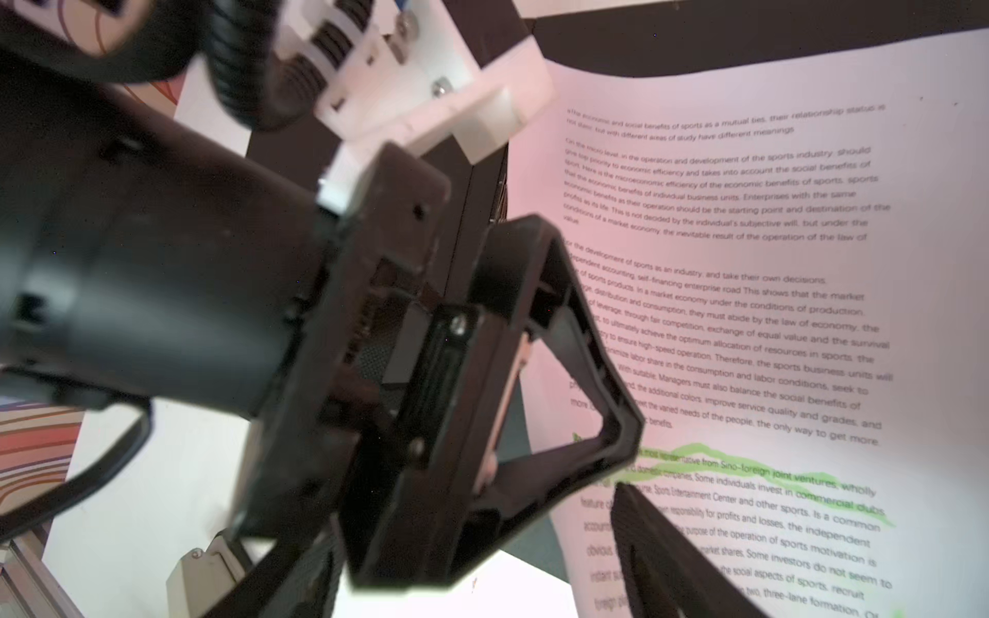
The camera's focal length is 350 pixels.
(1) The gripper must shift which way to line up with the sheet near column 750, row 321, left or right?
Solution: Right.
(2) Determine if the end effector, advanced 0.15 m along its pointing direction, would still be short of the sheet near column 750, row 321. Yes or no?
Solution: No.
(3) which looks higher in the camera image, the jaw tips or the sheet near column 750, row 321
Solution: The sheet near column 750, row 321.
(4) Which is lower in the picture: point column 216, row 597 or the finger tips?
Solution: Point column 216, row 597.
